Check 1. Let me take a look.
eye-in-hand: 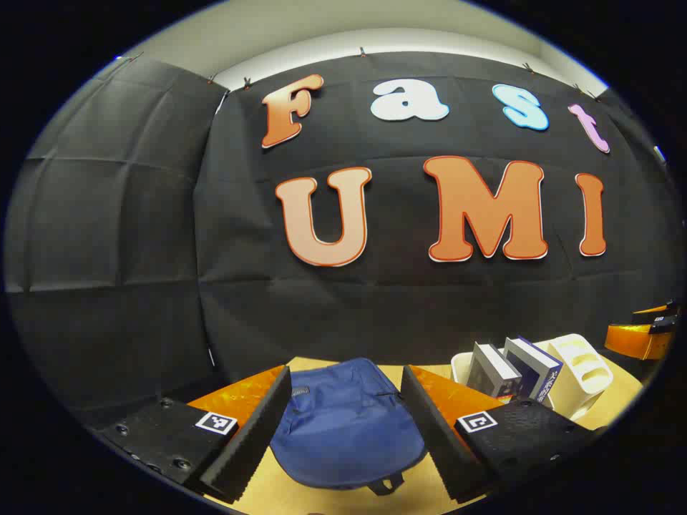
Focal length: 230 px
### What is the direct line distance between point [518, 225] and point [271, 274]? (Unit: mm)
775

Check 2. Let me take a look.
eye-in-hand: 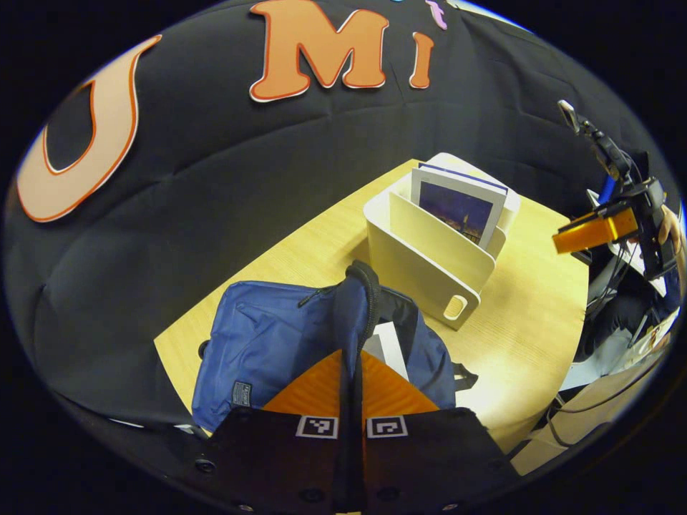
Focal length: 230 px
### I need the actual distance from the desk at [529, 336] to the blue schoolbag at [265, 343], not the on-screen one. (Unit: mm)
487

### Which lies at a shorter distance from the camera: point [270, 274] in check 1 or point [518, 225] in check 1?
point [518, 225] in check 1

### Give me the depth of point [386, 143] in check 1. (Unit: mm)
586

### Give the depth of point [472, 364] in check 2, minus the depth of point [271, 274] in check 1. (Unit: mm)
-413

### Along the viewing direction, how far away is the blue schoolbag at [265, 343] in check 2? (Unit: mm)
286

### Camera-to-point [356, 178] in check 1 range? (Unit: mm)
621

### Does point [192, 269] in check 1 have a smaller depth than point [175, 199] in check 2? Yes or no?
No.

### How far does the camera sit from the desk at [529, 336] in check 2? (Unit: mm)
319

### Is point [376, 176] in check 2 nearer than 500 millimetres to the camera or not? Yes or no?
No.

